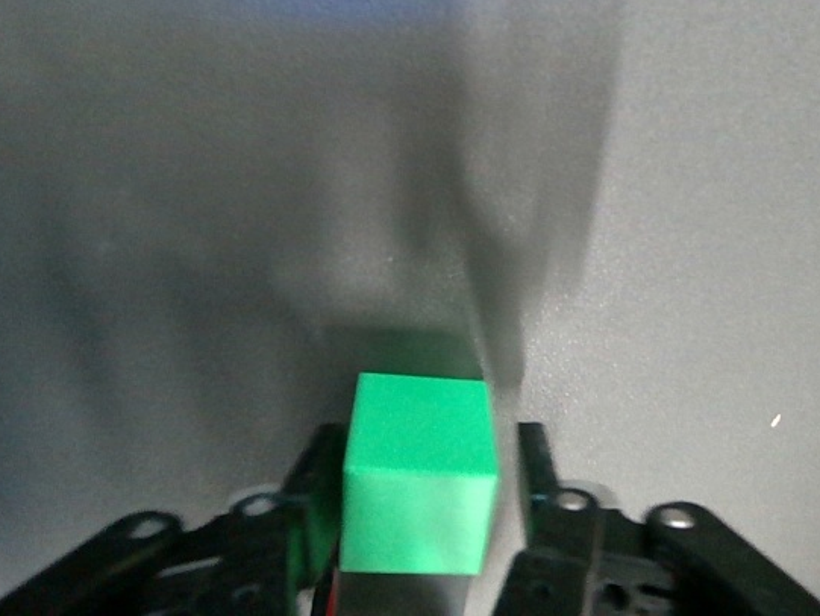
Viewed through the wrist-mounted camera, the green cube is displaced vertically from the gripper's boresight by 2.1 cm up.
